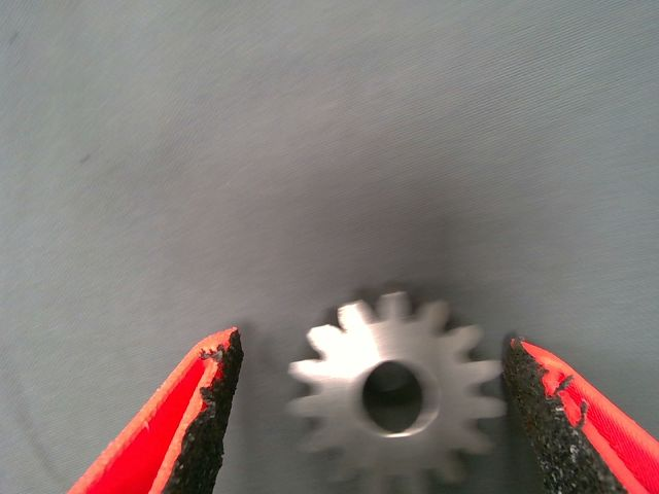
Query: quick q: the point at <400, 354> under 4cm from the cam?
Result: nope
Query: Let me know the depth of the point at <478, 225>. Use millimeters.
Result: ~106mm
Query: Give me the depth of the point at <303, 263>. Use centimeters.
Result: ~10.9cm
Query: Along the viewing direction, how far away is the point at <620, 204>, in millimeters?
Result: ~104mm
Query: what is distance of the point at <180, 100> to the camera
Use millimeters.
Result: ~109mm
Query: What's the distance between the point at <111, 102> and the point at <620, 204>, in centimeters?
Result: ~13.9cm
